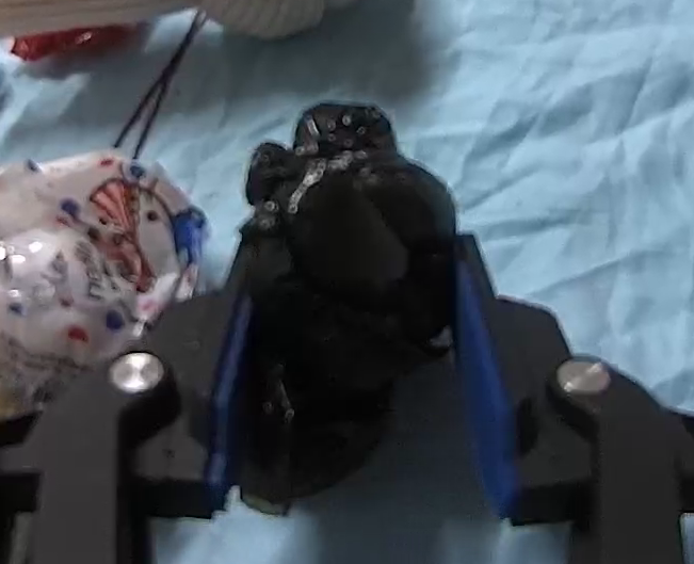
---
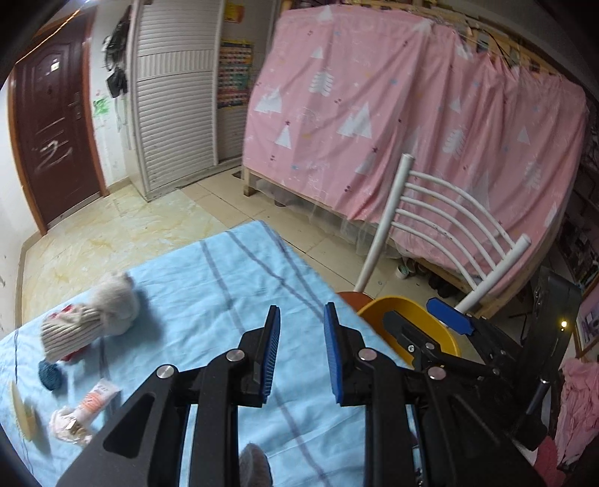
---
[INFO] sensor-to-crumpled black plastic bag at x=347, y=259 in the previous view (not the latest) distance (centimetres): 10.5
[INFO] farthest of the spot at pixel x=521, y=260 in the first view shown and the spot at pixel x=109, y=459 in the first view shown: spot at pixel x=521, y=260 in the first view shown
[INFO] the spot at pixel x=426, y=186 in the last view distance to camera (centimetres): 107.2
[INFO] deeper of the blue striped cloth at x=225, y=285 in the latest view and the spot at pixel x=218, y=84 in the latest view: spot at pixel x=218, y=84 in the latest view
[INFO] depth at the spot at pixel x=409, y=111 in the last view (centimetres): 92.7
